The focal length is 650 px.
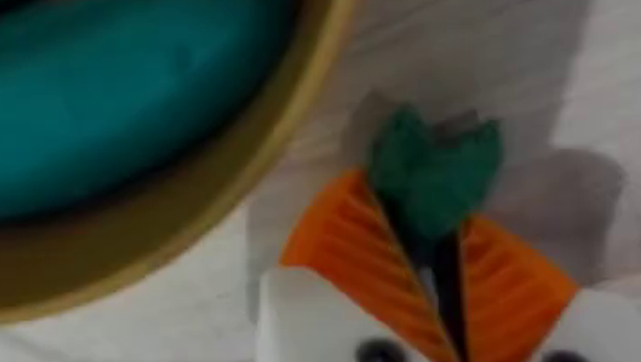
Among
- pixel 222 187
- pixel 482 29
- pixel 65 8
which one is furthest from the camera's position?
pixel 482 29

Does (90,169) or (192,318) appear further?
(192,318)

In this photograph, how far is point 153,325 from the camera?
220mm

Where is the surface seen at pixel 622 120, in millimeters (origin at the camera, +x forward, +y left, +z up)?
(196, -84, 16)

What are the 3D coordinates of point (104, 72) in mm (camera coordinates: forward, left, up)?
(110, 37, 19)

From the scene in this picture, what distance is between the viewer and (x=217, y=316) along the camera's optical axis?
21.8cm

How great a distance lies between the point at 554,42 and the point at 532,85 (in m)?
0.012

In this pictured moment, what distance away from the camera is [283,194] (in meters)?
0.204

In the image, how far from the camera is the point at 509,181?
0.663 ft

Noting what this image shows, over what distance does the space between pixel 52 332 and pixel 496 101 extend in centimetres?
16.6

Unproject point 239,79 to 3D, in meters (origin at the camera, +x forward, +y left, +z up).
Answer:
(0.115, 0.014, 0.018)

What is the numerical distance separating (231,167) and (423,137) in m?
0.107

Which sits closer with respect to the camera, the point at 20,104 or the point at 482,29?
the point at 20,104

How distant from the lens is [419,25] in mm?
188

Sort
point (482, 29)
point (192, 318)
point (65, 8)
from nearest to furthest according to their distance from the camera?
1. point (65, 8)
2. point (482, 29)
3. point (192, 318)

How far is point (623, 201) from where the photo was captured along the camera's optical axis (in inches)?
8.03

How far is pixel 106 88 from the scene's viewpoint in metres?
0.111

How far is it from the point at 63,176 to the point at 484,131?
12.1 cm

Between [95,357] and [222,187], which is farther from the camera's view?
[95,357]

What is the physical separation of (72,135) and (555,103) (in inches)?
5.41

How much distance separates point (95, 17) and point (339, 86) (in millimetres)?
93

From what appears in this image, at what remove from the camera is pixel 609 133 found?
197mm

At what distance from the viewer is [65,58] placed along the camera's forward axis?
0.364 feet
